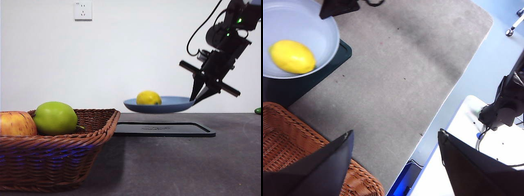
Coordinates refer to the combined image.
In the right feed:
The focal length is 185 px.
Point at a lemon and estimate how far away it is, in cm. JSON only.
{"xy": [293, 56], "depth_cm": 36.1}
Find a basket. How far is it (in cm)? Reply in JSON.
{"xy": [291, 143], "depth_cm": 37.8}
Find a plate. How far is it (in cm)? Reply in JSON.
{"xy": [300, 24], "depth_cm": 41.1}
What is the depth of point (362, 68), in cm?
50.7
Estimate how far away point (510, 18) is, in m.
2.278
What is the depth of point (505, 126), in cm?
52.5
